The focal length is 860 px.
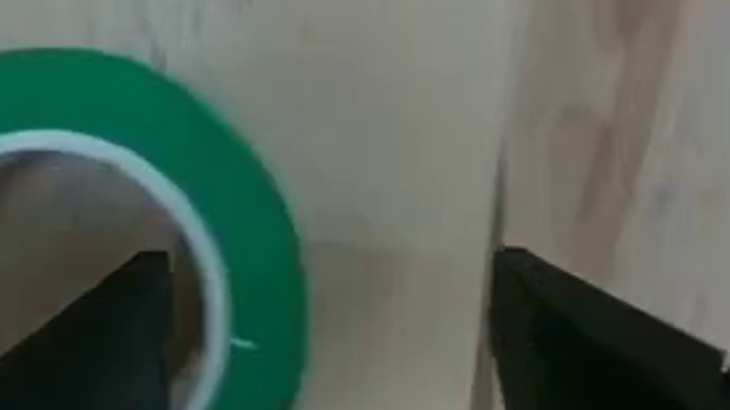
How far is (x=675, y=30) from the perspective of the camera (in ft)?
0.411

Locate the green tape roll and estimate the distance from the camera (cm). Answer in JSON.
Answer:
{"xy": [249, 302], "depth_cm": 9.7}

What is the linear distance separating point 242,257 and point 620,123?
0.060 m

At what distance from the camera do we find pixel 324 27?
0.394 ft

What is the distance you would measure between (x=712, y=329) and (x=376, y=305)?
4.8 cm

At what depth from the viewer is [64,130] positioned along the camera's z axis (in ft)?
0.301

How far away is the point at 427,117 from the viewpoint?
12.3cm

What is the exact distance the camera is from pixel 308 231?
0.403 ft

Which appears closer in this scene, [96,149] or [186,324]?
[96,149]

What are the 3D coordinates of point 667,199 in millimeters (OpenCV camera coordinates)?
(42, -1, 128)

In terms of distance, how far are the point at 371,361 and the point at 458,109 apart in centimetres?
3.8

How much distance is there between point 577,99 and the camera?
0.410 feet

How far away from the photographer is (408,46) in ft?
0.399

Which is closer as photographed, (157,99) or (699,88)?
(157,99)

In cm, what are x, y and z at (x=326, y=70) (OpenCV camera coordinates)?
(-0.6, -1.9, 12.1)

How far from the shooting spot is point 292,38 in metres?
0.120

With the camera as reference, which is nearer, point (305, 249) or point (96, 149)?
point (96, 149)
